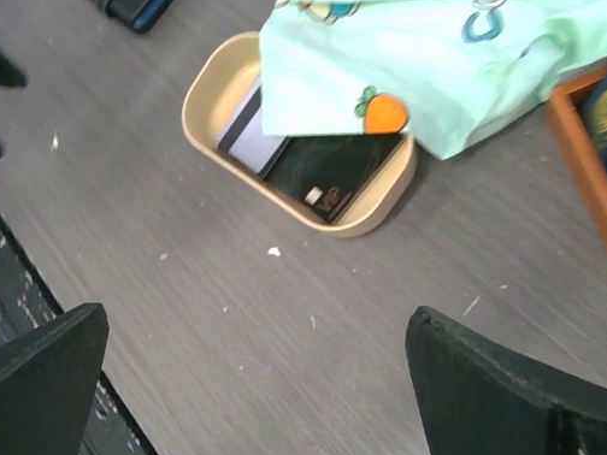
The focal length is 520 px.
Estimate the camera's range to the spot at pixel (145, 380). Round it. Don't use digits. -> Forty-four centimetres.
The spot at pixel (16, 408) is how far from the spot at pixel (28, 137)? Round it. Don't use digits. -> Fifty-three centimetres.
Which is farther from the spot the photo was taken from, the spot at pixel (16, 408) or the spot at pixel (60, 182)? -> The spot at pixel (60, 182).
